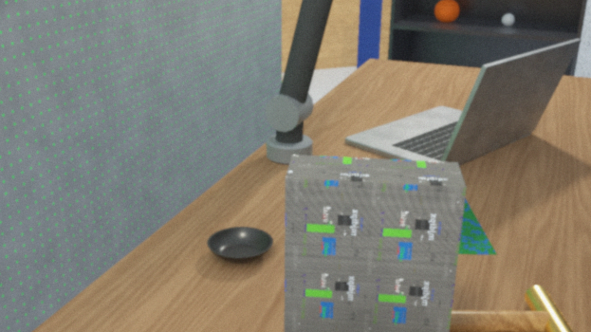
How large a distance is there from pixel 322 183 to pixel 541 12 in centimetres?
197.3

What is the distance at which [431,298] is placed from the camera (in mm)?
598

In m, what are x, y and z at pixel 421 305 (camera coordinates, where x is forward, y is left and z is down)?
(0.602, -0.113, 0.126)

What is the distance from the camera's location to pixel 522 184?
1.129 metres

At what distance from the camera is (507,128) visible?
1.258 metres

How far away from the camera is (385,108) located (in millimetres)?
1534

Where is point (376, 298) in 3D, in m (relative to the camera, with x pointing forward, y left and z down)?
(0.604, -0.073, 0.119)

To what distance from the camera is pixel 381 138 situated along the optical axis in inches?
51.21

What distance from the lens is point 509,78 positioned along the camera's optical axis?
1131mm

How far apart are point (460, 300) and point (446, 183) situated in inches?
11.27

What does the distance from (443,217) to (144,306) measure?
1.259 ft

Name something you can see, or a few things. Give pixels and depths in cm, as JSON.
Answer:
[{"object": "box", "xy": [371, 270], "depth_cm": 59.5}, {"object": "bowl", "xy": [240, 244], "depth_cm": 91.1}, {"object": "laptop", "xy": [485, 116], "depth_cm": 115.2}]

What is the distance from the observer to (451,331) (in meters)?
0.725

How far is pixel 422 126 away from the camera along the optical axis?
1.375 m
